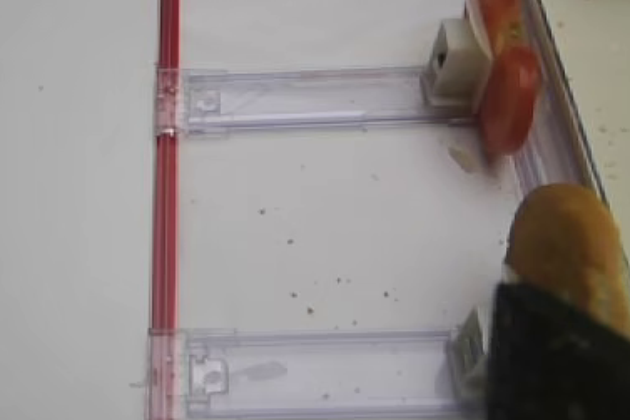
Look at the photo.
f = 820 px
How far is it from the fingertips to the tomato slice located at x=507, y=106? Tell me briefly. Around 10.4 inches, I'd say.
